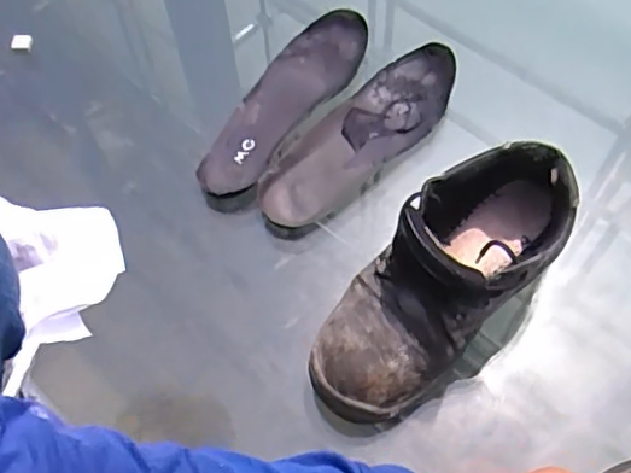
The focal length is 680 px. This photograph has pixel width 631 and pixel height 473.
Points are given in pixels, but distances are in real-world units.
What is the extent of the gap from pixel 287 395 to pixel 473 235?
8.40 inches

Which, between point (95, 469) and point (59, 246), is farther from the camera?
point (59, 246)

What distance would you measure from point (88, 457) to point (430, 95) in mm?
528

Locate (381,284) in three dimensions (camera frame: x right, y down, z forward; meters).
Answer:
(0.053, 0.038, 0.536)

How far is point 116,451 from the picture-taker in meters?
0.30

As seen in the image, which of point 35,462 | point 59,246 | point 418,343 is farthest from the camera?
point 418,343

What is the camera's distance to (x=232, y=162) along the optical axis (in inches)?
26.70

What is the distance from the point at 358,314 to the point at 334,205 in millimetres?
159

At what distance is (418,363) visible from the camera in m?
0.51

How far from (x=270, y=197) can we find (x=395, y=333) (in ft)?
0.66

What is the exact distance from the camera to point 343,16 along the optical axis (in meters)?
0.74

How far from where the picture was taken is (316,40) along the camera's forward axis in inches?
29.45

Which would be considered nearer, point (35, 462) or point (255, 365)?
point (35, 462)

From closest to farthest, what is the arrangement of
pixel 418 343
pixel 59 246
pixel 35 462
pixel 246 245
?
1. pixel 35 462
2. pixel 59 246
3. pixel 418 343
4. pixel 246 245

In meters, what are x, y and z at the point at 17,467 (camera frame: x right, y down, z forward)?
(-0.114, 0.089, 0.265)

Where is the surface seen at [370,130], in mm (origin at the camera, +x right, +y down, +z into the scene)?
(56, -107, 685)

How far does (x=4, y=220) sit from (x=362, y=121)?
385mm

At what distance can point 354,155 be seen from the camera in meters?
0.67

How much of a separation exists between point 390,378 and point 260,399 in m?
0.13

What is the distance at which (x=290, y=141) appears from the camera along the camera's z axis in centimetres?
67.8

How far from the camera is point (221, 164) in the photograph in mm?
674

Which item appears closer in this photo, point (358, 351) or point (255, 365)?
point (358, 351)

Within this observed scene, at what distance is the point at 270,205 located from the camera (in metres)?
0.64
